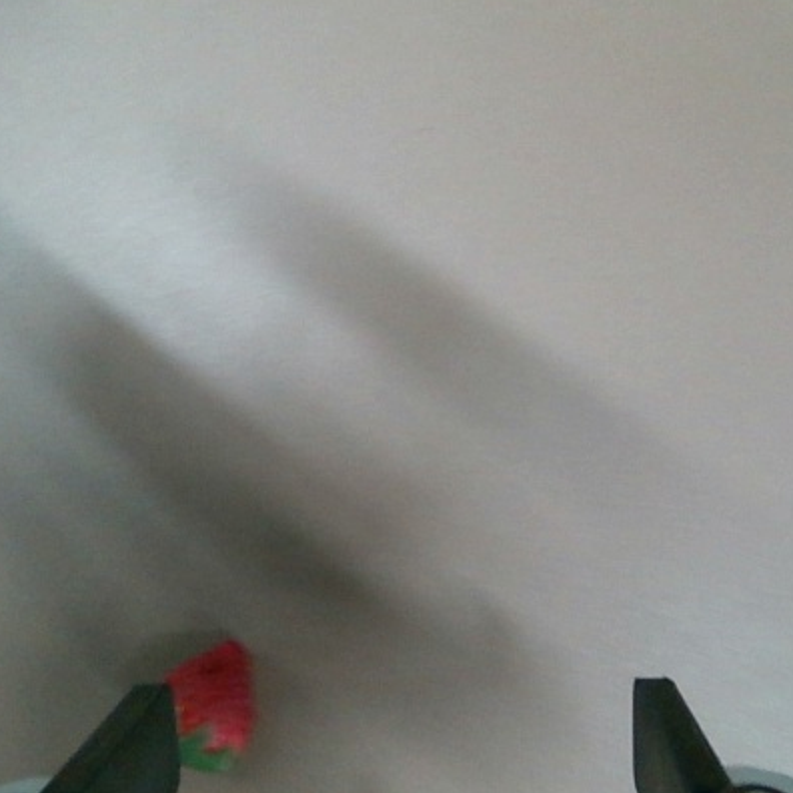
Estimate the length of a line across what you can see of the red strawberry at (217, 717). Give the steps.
True size: about 3.3 cm
Endpoints: (205, 652), (227, 764)
Apparent size = sqrt((227 - 205)^2 + (764 - 652)^2) = 114 px
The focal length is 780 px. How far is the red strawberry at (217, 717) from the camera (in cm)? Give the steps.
Depth = focal length * true size / apparent size = 780 * 3.3 / 114 = 22.6 cm
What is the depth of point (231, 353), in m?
0.265
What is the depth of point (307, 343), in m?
0.264
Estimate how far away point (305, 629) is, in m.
0.242
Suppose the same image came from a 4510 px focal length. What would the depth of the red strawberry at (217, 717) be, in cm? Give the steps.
Depth = focal length * true size / apparent size = 4510 * 3.3 / 114 = 130.6 cm
